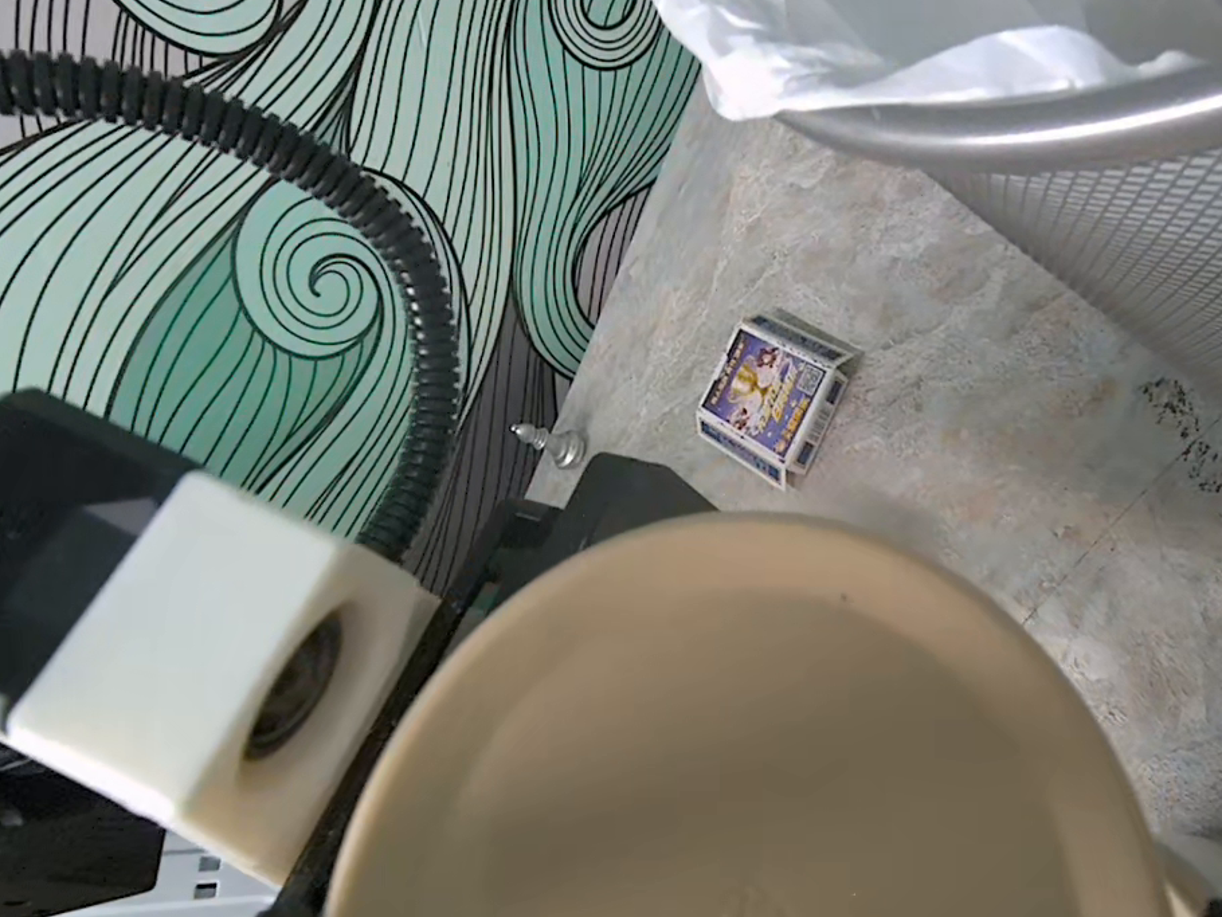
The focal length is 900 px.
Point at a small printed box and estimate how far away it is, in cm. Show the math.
Pixel: (778, 388)
Endpoints: (740, 462), (808, 327)
Span in the image = √((808 - 740)² + (462 - 327)²) = 151 px
Real span ≈ 8.7 cm
Distance from the camera = focal length · real span / span in the image = 900 · 8.7 / 151 = 51.9 cm
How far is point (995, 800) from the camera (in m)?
0.09
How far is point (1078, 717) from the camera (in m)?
0.09
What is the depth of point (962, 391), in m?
0.47
